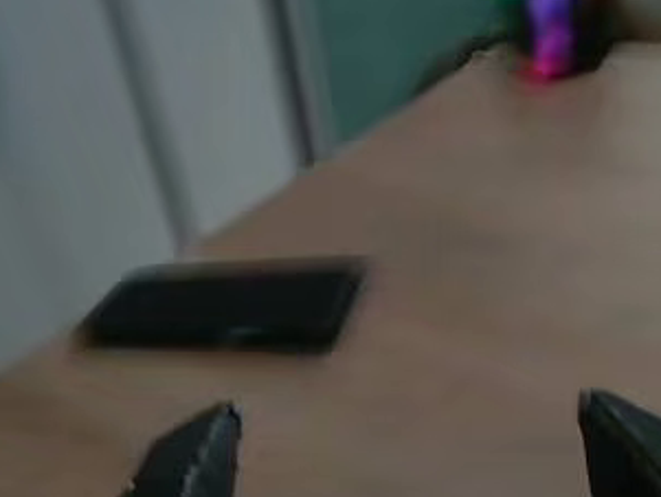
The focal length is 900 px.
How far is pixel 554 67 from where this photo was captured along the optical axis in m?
0.74

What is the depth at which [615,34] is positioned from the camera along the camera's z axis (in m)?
0.75

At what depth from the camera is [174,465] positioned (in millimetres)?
90

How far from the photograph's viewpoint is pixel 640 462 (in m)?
0.09

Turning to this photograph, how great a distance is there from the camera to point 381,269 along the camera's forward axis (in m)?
0.47

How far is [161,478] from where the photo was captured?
3.45 inches

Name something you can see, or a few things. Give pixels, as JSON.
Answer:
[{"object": "black phone", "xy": [227, 306]}]

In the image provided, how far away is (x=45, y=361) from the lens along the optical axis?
1.530 feet

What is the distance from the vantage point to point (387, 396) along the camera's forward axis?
0.37 metres
